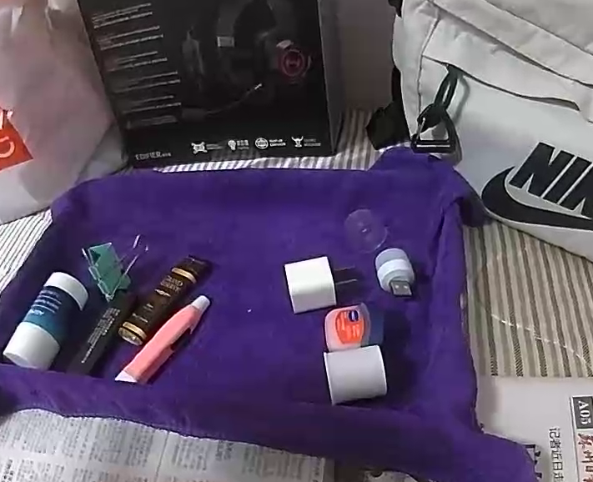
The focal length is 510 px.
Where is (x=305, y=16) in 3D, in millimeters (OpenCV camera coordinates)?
(3, -187, 396)

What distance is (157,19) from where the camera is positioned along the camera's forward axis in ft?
1.349

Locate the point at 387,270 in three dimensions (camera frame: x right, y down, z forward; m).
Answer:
(0.058, 0.019, 0.327)

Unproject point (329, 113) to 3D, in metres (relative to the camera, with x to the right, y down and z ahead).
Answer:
(0.027, -0.117, 0.457)

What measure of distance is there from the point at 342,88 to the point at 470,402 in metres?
0.375

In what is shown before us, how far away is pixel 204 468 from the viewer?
26.9 centimetres

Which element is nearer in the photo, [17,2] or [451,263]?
[451,263]

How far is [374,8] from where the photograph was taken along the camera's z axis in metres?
0.469

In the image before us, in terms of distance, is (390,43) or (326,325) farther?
(390,43)

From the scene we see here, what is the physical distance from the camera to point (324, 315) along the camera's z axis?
33.3 cm

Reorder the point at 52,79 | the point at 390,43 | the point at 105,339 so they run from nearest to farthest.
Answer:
the point at 105,339 < the point at 52,79 < the point at 390,43

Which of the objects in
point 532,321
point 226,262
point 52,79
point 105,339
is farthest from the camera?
point 52,79

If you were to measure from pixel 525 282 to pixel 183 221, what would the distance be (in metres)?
0.276

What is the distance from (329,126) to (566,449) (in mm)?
338

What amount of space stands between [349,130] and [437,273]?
24.6 centimetres

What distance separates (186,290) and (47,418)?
13.6 cm

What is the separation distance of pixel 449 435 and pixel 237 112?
34.8 cm

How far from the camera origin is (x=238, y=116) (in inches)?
18.53

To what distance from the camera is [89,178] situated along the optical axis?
0.511 m

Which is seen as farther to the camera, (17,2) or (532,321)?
(17,2)

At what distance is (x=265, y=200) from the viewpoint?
0.415 m

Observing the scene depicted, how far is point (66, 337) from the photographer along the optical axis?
0.349 m

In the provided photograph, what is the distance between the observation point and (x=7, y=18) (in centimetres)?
37.1
